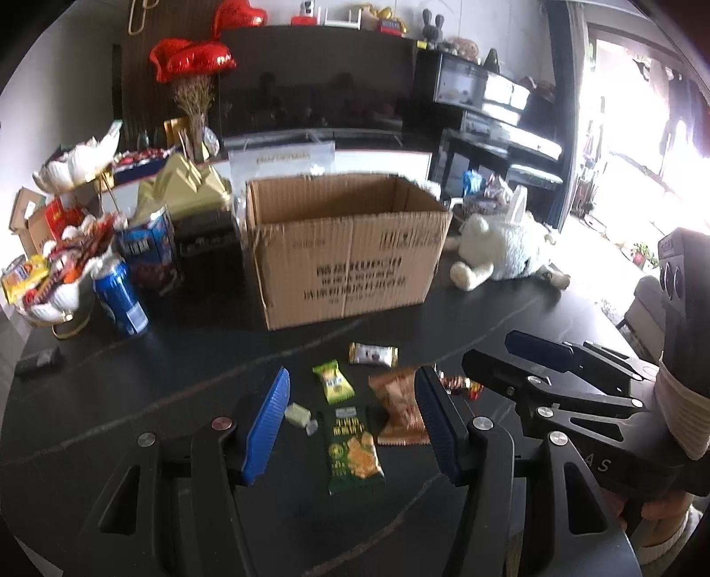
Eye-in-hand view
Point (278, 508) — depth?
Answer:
18.7 centimetres
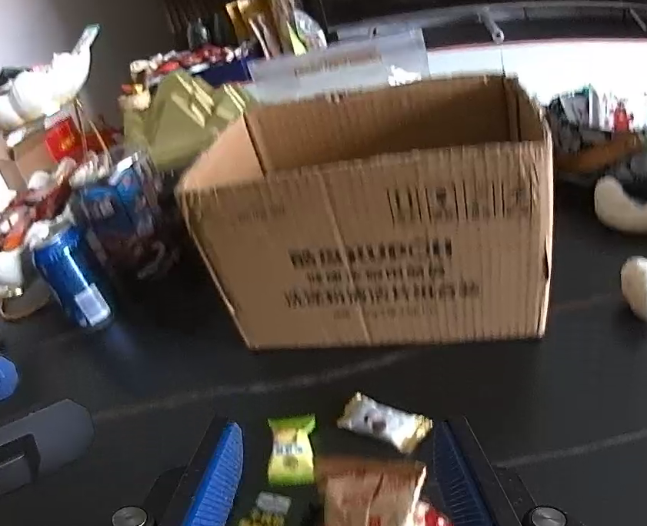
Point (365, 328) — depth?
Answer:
33.7 centimetres
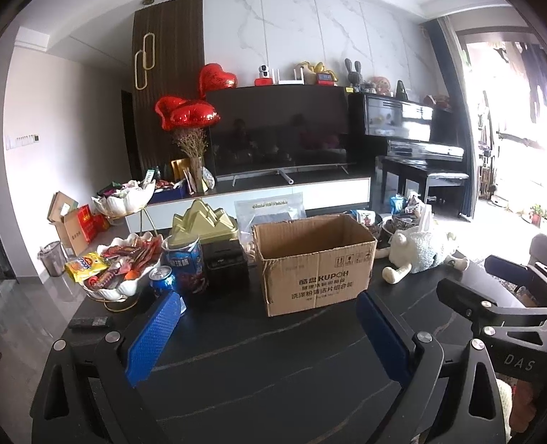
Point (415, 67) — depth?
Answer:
163.4 centimetres
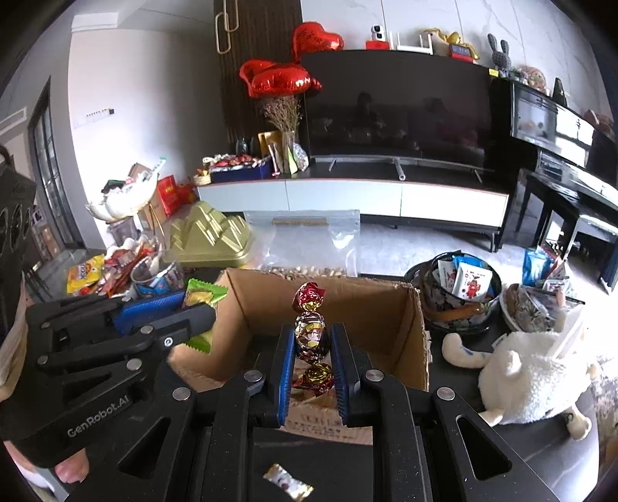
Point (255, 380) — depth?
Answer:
7.4 centimetres
